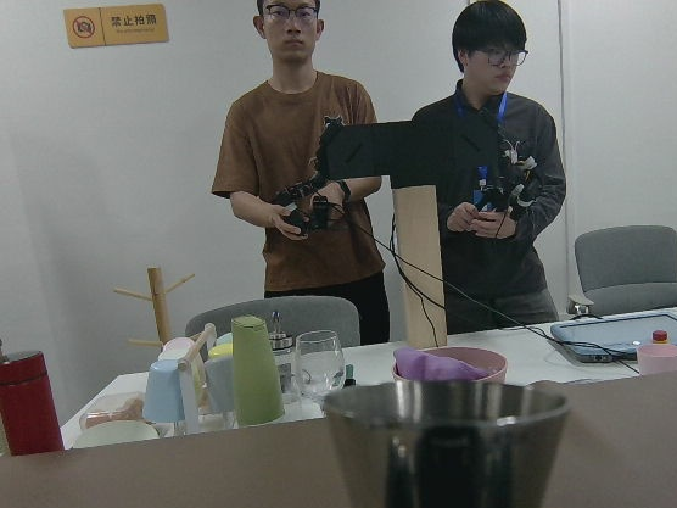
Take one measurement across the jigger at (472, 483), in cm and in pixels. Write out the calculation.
Physical size: about 7.9 cm
Edges: (346, 483), (544, 483)
Apparent size = 544 - 346 = 198 px
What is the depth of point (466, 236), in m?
1.68
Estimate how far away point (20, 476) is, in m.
0.67
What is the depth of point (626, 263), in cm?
240.1
